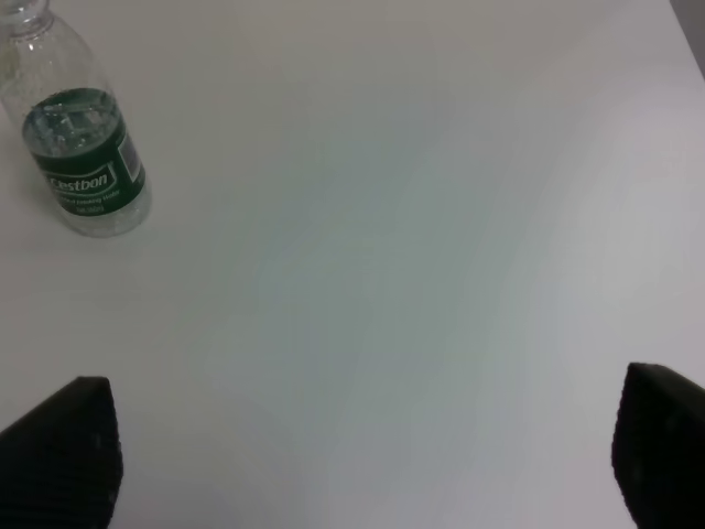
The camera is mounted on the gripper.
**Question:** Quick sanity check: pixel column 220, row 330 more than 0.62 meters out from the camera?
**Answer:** No.

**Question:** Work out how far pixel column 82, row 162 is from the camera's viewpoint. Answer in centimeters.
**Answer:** Its depth is about 36.3 centimeters.

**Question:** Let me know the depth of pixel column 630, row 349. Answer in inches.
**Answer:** Pixel column 630, row 349 sits about 15.6 inches away.

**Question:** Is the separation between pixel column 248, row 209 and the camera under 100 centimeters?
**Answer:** Yes.

